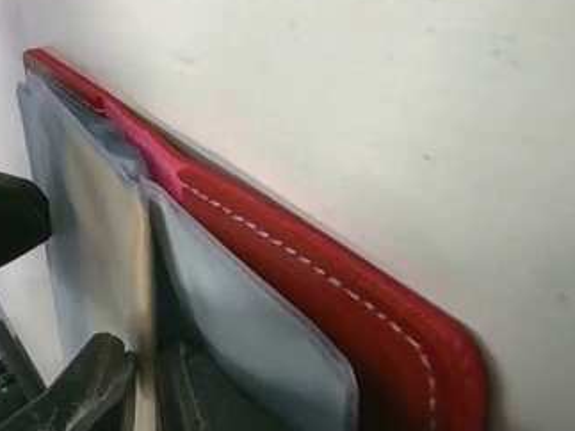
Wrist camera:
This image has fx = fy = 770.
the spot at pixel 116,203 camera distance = 14.5 cm.
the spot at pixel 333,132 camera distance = 9.3 cm.
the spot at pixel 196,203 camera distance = 12.2 cm.
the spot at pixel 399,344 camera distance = 8.7 cm.
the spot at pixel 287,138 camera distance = 10.3 cm.
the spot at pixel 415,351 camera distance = 8.5 cm.
